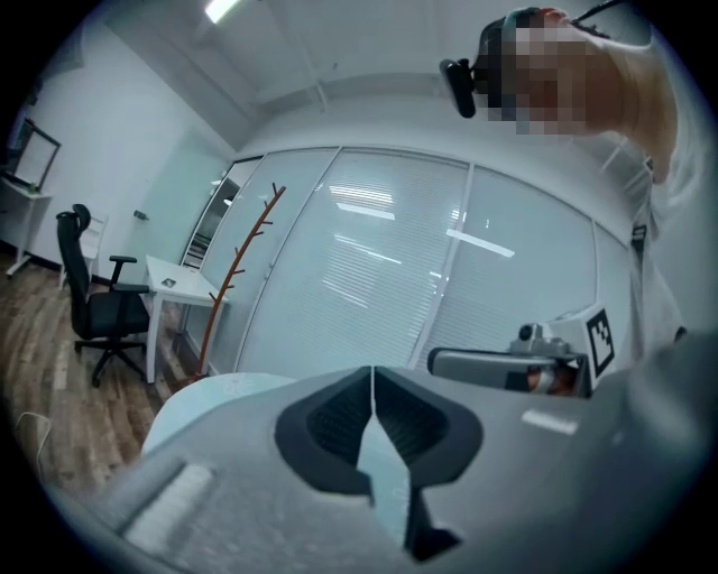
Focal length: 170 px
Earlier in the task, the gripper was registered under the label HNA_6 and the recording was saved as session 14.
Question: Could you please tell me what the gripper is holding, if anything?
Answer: Nothing, as far as can be seen.

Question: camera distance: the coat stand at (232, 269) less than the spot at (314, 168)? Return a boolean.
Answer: true

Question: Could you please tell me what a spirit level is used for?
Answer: A spirit level is used to check whether a surface is perfectly horizontal or vertical.

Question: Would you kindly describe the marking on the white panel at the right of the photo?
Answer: It has a black-and-white blocky square marker on it.

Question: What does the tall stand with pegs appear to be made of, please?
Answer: It appears to be made of reddish-brown wood.

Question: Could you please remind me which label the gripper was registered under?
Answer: The gripper was registered under the label HNA_6.

